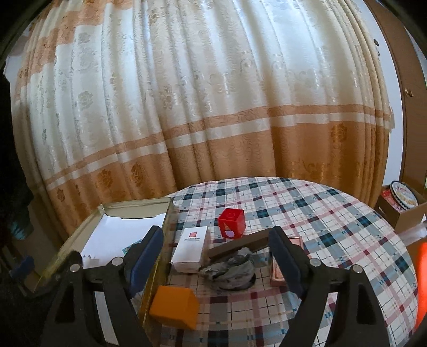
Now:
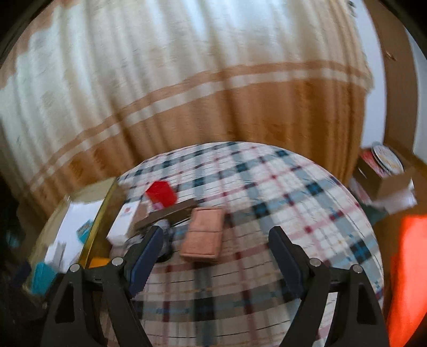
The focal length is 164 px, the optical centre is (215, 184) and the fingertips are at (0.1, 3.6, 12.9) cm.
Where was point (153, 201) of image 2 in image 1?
[221, 228]
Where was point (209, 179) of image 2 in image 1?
[273, 211]
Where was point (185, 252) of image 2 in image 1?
[276, 277]
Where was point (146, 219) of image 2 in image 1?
[222, 246]
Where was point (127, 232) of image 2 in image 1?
[200, 259]
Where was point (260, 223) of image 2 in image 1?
[330, 250]
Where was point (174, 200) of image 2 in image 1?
[244, 229]
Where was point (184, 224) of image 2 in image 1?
[262, 252]
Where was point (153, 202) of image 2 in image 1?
[222, 230]
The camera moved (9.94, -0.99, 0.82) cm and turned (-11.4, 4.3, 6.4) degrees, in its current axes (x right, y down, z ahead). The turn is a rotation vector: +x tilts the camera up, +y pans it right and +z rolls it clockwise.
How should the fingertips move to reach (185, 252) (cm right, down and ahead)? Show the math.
Match in image 1: (276, 277)
Lens distortion: too large to triangulate
Depth by eye ≈ 16.7 cm
Right of the camera ≈ -3.3 cm
Down from the camera ≈ 7.5 cm
Offset = (right, down, depth) - fingertips = (-3.3, 7.5, 16.7) - (0.1, 3.6, 12.9) = (-3.4, 3.9, 3.8) cm
Would the fingertips close on that exact spot? no
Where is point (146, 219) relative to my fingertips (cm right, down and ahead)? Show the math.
Match in image 1: (222, 246)
Lens distortion: too large to triangulate
Depth by eye ≈ 21.7 cm
Right of the camera ≈ -9.8 cm
Down from the camera ≈ 5.0 cm
Offset = (right, down, depth) - fingertips = (-9.8, 5.0, 21.7) - (0.1, 3.6, 12.9) = (-9.9, 1.4, 8.8) cm
Would the fingertips close on that exact spot? no
